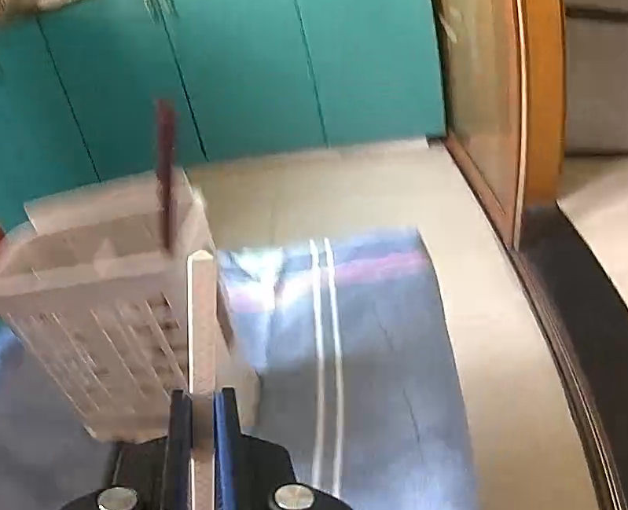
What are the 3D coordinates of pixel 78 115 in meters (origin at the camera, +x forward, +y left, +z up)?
(1.508, 0.801, 0.505)

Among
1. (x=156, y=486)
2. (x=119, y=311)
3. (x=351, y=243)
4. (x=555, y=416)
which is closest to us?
(x=156, y=486)

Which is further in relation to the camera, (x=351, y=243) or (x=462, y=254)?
(x=462, y=254)

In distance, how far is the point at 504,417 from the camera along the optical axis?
2.588 ft

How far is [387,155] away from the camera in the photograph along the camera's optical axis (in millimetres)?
1616

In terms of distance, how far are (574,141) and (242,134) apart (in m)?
1.142

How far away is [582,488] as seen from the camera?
0.648 metres

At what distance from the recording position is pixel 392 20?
4.543ft

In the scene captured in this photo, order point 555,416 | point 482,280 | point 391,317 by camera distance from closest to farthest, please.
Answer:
1. point 391,317
2. point 555,416
3. point 482,280

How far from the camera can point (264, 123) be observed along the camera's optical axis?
1587mm

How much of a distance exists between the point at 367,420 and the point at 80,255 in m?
0.226

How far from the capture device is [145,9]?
52.25 inches

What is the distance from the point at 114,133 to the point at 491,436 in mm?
1480

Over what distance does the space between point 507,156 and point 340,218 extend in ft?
1.629

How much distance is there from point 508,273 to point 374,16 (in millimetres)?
861

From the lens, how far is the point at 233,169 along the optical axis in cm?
168.7

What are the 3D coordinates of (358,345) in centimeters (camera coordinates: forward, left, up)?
(36.0, -3.4, -6.7)

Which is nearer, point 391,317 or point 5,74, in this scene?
point 391,317

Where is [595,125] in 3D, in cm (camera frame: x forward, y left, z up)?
(139.4, -97.0, 43.4)

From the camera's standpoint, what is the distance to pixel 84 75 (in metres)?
1.425

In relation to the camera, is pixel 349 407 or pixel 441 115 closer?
pixel 349 407

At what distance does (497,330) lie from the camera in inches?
37.51

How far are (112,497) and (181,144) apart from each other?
1654 millimetres
